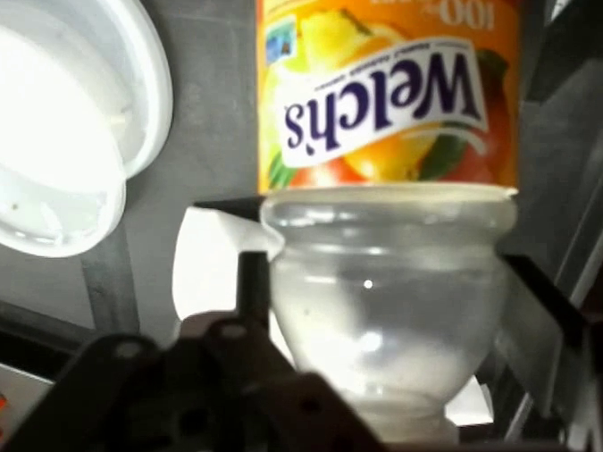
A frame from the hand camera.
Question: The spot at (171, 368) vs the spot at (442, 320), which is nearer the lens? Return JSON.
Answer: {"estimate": "spot at (171, 368)"}

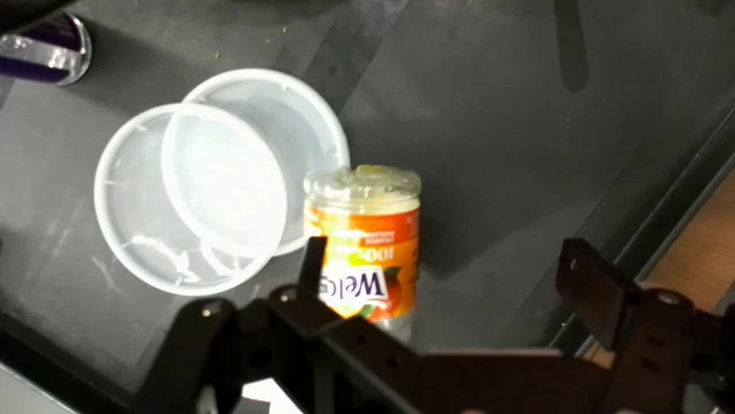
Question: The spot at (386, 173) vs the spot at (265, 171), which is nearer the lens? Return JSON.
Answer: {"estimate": "spot at (386, 173)"}

